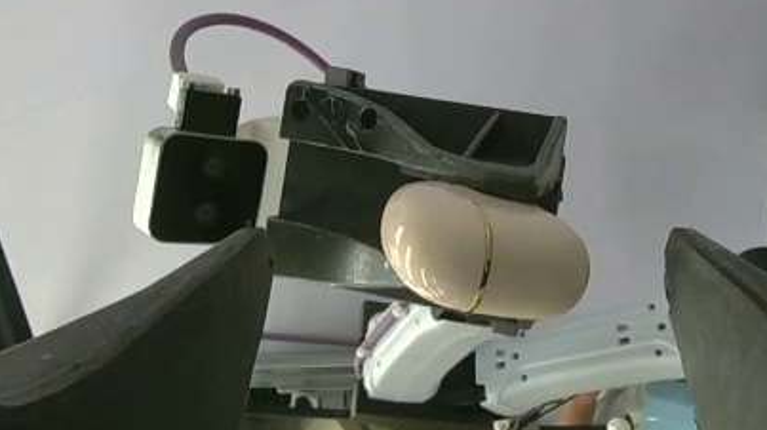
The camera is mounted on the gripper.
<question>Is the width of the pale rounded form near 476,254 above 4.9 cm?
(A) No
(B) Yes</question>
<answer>(A) No</answer>
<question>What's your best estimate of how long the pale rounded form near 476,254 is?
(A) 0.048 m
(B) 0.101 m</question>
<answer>(A) 0.048 m</answer>
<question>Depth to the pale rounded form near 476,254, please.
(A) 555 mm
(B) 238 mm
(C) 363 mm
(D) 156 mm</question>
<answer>(D) 156 mm</answer>
